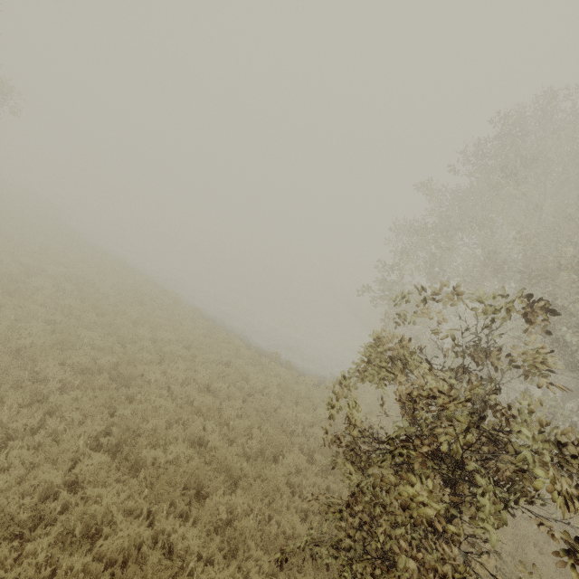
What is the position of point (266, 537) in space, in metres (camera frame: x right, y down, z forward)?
(-0.45, 4.82, 5.62)

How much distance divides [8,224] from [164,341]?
630 inches

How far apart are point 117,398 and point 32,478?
247 centimetres

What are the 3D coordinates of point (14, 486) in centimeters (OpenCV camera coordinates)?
(-471, 336, 495)

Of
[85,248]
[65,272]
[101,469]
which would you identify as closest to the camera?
[101,469]

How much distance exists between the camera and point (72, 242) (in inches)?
777

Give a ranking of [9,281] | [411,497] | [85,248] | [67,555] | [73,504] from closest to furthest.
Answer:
[411,497], [67,555], [73,504], [9,281], [85,248]

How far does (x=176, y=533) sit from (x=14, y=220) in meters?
23.8

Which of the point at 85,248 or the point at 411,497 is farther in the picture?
the point at 85,248

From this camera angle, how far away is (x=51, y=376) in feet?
24.0

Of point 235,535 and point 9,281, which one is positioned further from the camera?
point 9,281

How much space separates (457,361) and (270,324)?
12.4 meters

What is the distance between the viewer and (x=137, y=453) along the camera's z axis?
6.41 m

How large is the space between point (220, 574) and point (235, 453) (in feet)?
10.0

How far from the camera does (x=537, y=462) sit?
226 centimetres

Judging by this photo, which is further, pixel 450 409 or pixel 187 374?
pixel 187 374

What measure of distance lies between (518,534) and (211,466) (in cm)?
910

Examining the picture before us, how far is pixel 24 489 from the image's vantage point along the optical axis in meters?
4.88

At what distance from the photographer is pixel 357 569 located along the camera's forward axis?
12.8 ft
